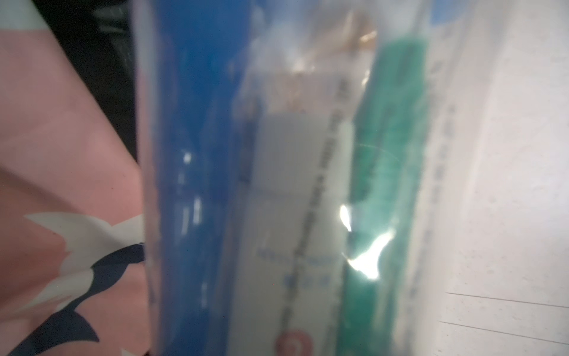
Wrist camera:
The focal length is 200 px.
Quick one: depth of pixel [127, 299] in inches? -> 4.2
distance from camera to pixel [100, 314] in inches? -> 3.8
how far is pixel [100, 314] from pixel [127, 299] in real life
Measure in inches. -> 0.5
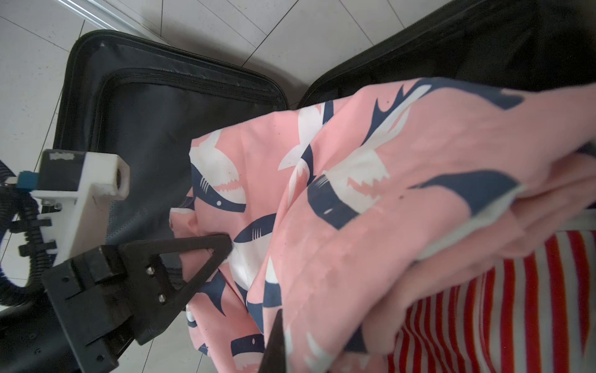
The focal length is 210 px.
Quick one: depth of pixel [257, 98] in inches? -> 14.5
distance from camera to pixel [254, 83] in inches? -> 14.3
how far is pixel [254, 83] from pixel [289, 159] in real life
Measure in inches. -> 9.7
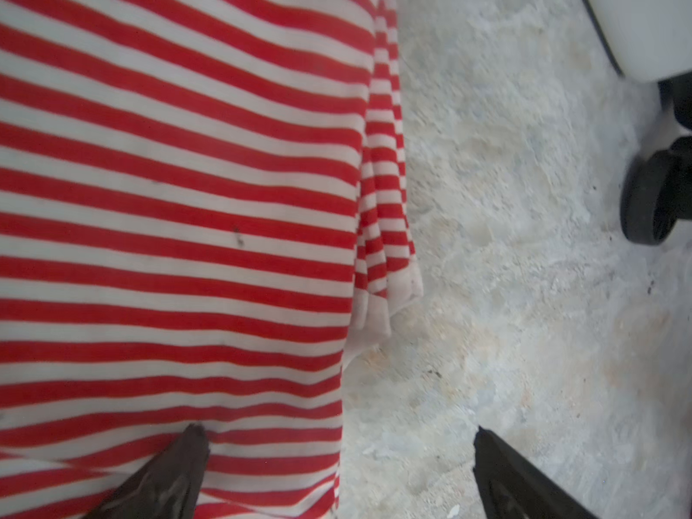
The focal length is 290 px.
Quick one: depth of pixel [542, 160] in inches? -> 6.0
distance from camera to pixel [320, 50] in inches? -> 3.7
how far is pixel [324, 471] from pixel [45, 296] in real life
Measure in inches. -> 4.1
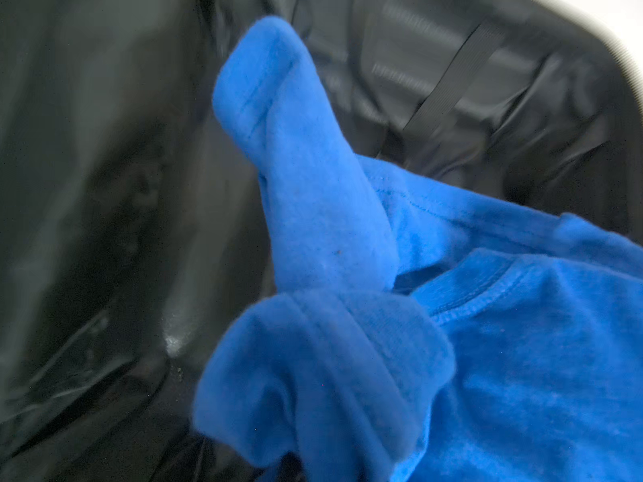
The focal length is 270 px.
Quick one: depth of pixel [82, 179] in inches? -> 4.7
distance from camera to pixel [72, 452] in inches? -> 5.1
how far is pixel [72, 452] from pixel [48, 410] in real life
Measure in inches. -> 1.0
